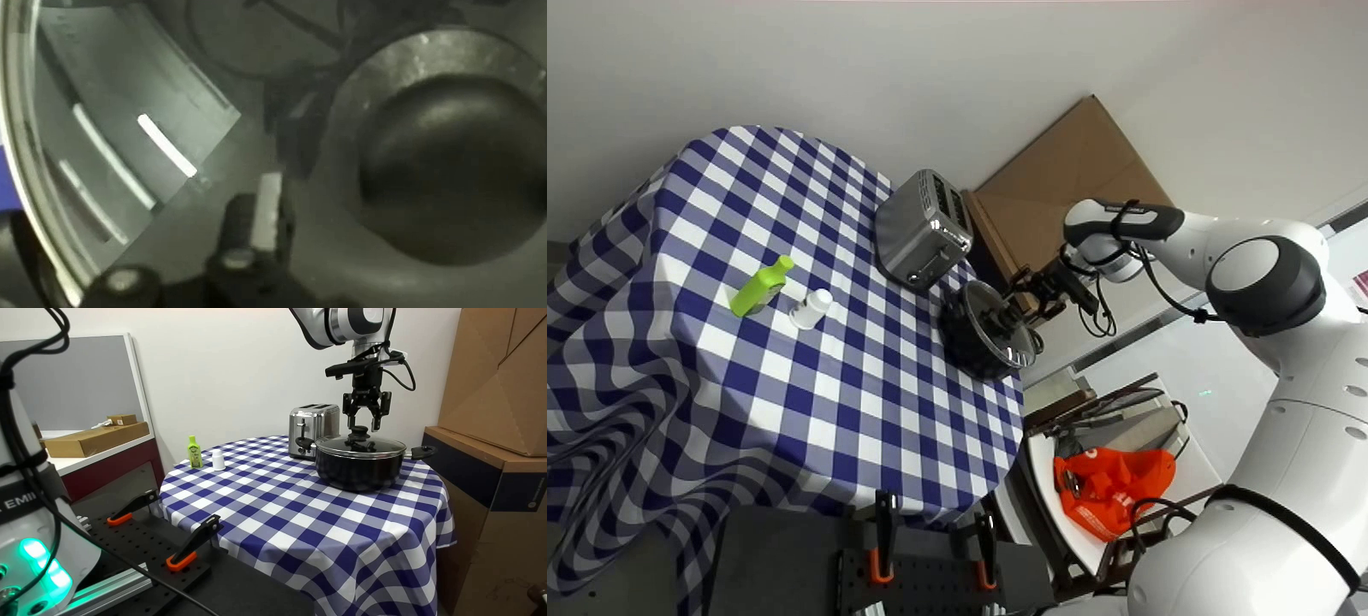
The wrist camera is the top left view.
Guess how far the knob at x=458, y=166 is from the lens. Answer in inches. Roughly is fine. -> Approximately 6in
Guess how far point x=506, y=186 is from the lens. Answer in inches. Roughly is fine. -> Approximately 6in
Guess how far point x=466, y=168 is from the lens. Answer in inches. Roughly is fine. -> Approximately 6in
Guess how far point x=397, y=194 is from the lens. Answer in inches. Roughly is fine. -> Approximately 6in
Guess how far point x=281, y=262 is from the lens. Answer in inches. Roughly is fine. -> Approximately 5in
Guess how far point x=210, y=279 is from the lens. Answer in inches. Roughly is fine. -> Approximately 5in
